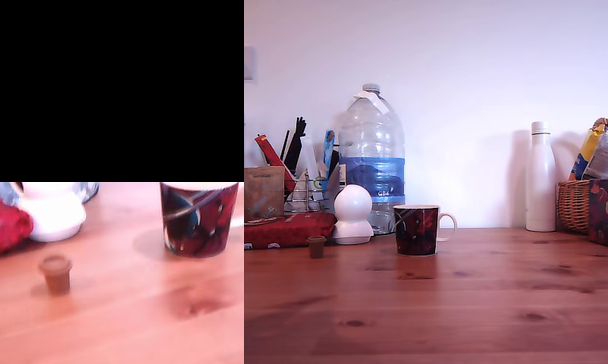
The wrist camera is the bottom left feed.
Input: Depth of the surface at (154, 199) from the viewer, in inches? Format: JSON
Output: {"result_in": 21.8}
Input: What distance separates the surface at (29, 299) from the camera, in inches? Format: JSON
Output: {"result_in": 14.0}
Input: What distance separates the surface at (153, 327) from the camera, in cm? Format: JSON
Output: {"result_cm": 31.2}
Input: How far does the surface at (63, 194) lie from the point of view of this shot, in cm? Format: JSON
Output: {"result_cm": 44.2}
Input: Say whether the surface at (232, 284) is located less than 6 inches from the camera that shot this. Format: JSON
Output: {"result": false}
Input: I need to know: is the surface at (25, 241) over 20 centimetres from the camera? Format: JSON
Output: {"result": true}
